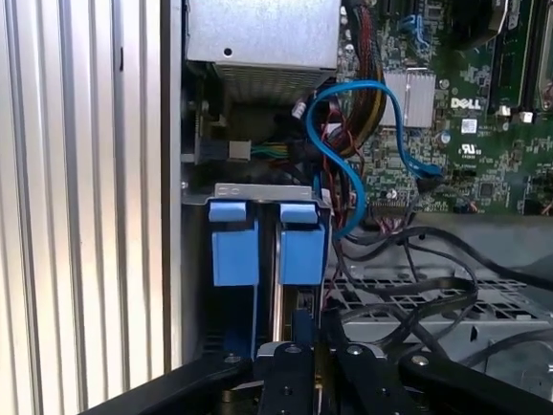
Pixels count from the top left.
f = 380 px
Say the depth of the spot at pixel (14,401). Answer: Approximately 13 in.
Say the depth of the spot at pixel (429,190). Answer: Approximately 12 in.
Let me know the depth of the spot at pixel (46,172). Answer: Approximately 12 in.
